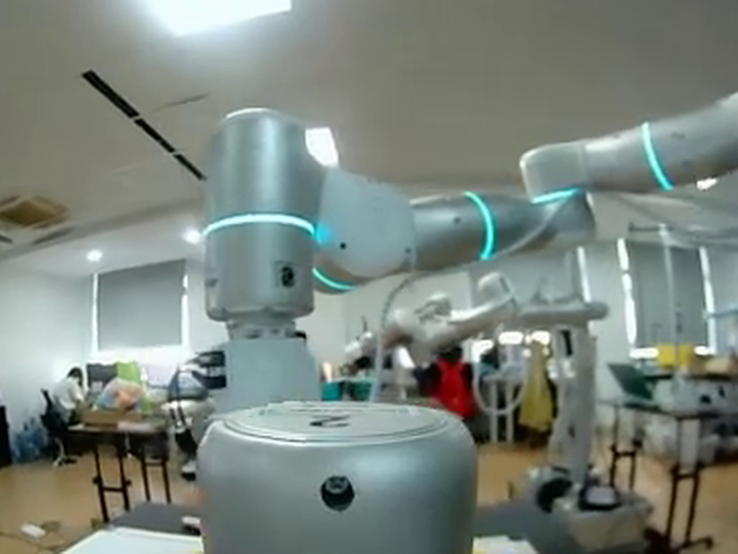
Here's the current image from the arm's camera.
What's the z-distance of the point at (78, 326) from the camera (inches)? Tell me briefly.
The point at (78, 326) has a depth from the camera of 195.8 inches.
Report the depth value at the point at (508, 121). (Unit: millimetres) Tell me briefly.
Measured from the camera, the point at (508, 121) is 2936 millimetres away.
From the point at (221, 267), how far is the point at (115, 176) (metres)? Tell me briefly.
Taking depth into account, the point at (221, 267) and the point at (115, 176) are 3.508 metres apart.
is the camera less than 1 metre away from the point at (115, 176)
No
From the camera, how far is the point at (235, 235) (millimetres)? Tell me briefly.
The point at (235, 235) lies at roughly 340 millimetres from the camera.
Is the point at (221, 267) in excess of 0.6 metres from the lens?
No
